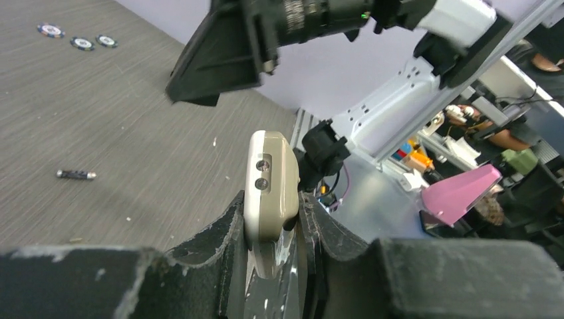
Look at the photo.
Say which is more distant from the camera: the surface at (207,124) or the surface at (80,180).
The surface at (207,124)
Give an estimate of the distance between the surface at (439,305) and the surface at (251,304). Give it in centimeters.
Roughly 41.5 centimetres
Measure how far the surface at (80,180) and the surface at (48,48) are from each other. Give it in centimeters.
Roughly 29.2 centimetres
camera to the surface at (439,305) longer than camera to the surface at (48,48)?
No
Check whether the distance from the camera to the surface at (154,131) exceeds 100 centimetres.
No
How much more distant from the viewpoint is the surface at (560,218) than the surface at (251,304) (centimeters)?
Roughly 188.1 centimetres
